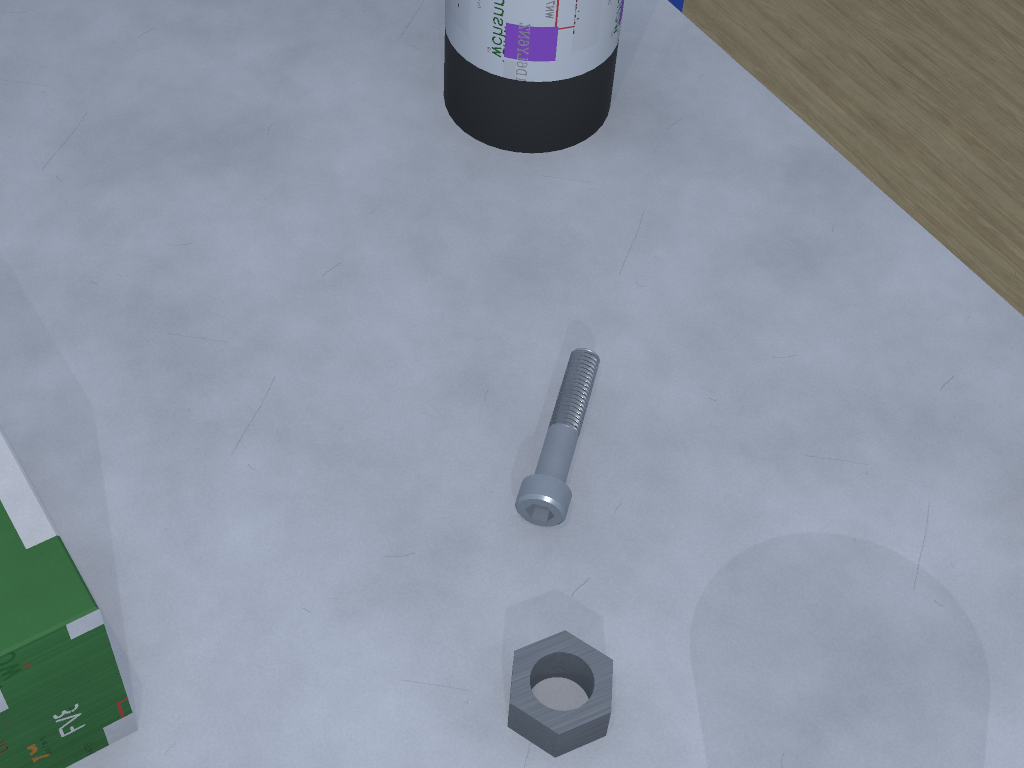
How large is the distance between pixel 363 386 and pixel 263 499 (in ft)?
0.20

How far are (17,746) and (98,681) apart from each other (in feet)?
0.10

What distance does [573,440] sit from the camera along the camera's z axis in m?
0.54

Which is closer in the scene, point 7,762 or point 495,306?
point 7,762

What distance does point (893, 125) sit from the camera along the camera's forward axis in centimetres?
211.8

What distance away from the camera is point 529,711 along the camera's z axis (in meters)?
0.47

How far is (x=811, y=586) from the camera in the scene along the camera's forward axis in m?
0.52

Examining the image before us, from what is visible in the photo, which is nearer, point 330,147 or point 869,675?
point 869,675

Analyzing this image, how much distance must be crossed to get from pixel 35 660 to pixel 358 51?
0.37 metres

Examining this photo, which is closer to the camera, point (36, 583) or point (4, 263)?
point (36, 583)

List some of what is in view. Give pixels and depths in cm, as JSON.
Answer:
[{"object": "nut", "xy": [571, 666], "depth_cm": 48.9}]

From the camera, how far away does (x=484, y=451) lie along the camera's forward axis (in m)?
0.55

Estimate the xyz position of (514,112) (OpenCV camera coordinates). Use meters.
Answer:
(0.001, -0.116, 0.640)

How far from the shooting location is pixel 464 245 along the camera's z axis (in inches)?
24.40

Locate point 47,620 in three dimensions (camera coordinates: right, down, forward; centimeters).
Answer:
(-12.9, 6.5, 41.4)

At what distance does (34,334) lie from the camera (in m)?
0.58

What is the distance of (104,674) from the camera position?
443 millimetres

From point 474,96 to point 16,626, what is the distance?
0.32 m
